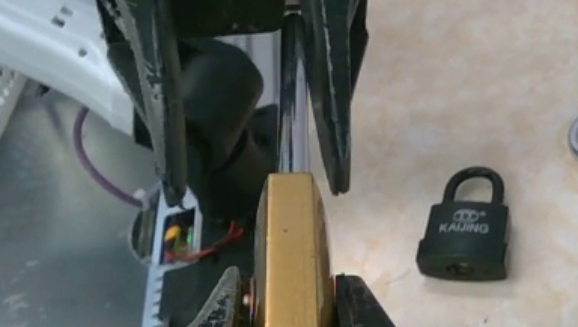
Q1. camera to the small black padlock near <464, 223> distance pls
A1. 41.4 cm.

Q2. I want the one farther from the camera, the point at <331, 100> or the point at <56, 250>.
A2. The point at <56, 250>.

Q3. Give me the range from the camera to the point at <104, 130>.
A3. 67.1 cm.

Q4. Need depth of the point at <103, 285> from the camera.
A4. 52.9 cm.

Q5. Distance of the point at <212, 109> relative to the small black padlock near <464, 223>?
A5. 17.8 cm.

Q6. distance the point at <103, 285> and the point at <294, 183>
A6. 44.2 cm.

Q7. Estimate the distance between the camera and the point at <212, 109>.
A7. 42.7 cm.

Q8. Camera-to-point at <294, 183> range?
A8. 12.5 cm.

